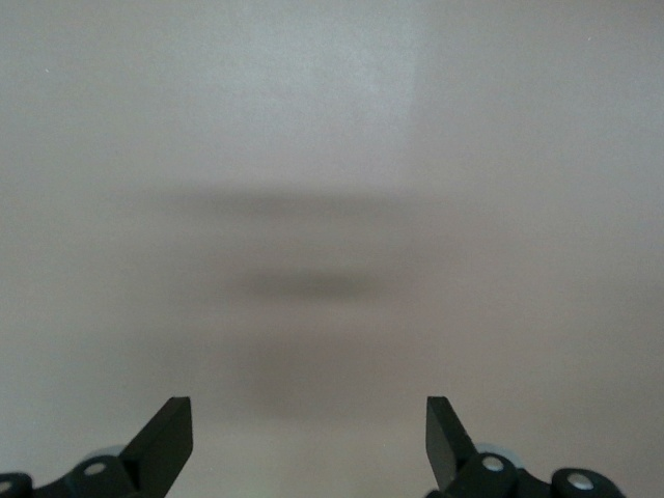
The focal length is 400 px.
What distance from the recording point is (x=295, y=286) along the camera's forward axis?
1.621ft

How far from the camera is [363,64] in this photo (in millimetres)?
426

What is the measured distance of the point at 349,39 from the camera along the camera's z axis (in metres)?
0.418

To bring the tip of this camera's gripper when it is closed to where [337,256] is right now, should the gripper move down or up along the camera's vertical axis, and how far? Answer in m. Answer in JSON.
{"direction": "up", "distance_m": 0.058}

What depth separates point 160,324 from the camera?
499 mm

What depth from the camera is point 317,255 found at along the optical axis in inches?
19.06

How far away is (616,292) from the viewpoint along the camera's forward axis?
0.519m

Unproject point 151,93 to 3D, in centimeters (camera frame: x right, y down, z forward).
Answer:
(-19.4, -16.9, 42.3)

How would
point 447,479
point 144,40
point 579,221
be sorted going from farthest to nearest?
point 579,221, point 144,40, point 447,479

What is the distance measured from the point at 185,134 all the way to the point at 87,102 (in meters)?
0.104

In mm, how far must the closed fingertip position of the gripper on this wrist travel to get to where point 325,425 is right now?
429

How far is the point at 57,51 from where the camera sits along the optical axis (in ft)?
1.336

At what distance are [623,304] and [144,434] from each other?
0.595 metres

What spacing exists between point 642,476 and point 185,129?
81.1cm

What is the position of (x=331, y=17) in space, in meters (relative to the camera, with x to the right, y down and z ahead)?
(-0.004, -0.243, 0.411)

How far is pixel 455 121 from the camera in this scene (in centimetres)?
44.8

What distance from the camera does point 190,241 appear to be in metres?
0.471

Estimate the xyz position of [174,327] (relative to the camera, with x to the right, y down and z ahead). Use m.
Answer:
(-0.201, 0.092, 0.502)

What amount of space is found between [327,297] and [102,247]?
0.893 ft

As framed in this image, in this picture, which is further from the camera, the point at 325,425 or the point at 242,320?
the point at 325,425

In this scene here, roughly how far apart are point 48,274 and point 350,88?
413 millimetres

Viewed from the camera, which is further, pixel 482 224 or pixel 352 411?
pixel 352 411

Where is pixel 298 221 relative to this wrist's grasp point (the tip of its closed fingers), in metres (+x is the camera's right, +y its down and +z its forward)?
(-0.033, -0.100, 0.307)

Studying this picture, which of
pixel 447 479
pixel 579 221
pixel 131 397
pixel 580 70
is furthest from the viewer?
pixel 131 397

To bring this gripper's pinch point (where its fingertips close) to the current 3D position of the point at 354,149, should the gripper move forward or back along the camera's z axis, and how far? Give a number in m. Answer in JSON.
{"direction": "forward", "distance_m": 0.287}

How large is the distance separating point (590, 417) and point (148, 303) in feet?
2.062

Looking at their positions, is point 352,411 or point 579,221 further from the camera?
point 352,411
